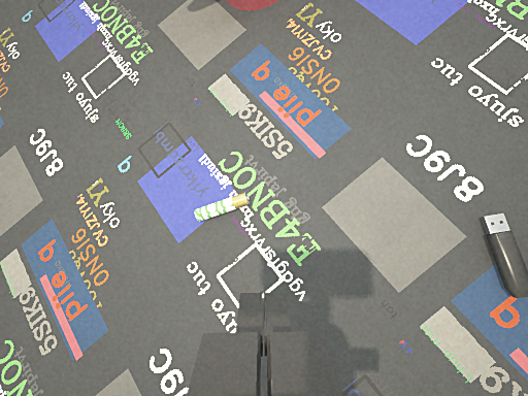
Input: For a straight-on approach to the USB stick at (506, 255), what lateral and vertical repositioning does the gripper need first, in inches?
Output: right 6 in, up 0 in
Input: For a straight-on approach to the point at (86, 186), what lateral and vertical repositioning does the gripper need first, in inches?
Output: left 7 in, up 1 in
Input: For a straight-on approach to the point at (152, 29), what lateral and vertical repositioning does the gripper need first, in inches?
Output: left 5 in, up 7 in
